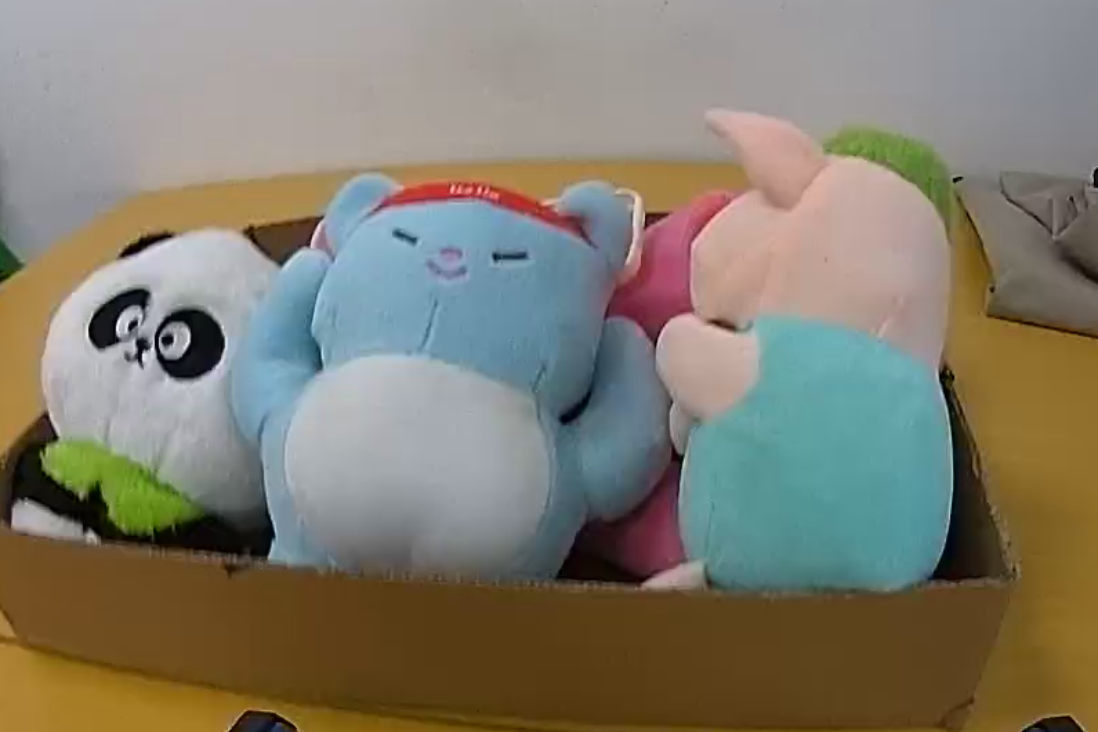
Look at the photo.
Query: Would cropping away the right half of this picture keep the pink plush toy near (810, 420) in view?
Result: no
Query: A puck slides from the pink plush toy horizontally toward the right border of the image. Will it go over the image's central vertical line?
Result: no
